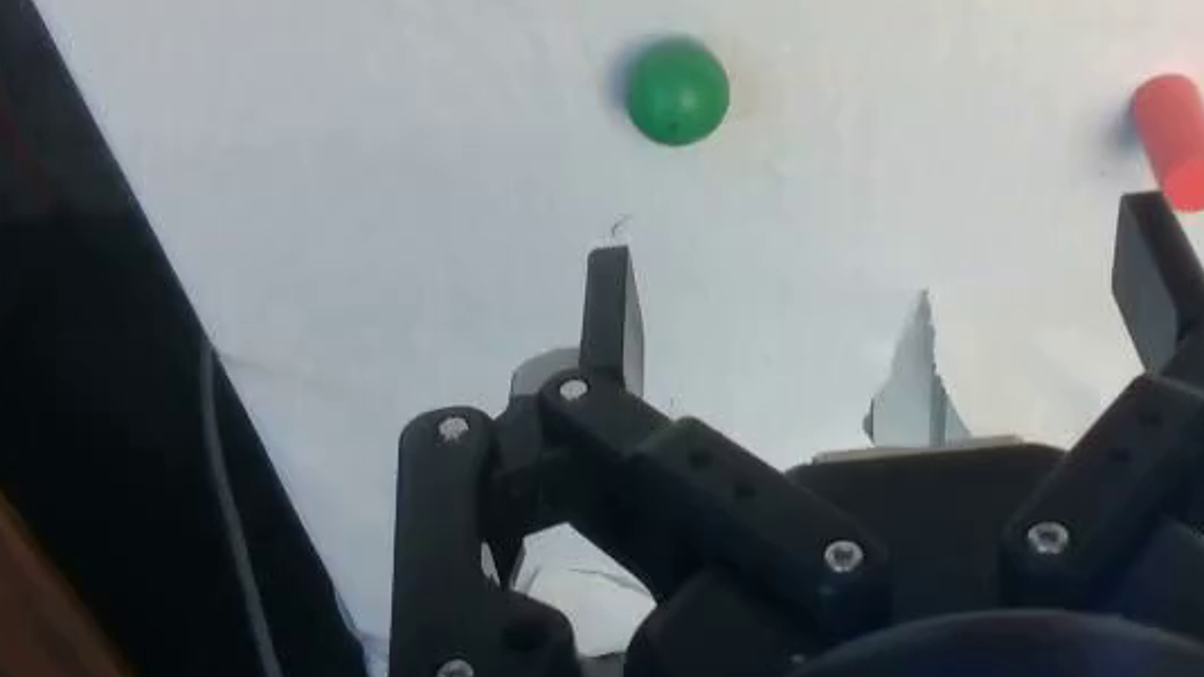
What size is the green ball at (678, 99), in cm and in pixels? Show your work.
Actual size ≈ 4.2 cm
Edge pixels: (678, 39), (678, 145)
Apparent size = 145 − 39 = 106 px
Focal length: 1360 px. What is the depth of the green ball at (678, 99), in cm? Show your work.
Depth = focal length × actual size ÷ apparent size = 1360 × 4.2 ÷ 106 = 53.9 cm
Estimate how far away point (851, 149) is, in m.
0.623
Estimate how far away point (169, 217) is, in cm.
66.2
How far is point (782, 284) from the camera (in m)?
0.684
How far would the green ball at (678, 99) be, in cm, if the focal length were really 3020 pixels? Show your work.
Depth = focal length × actual size ÷ apparent size = 3020 × 4.2 ÷ 106 = 119.7 cm
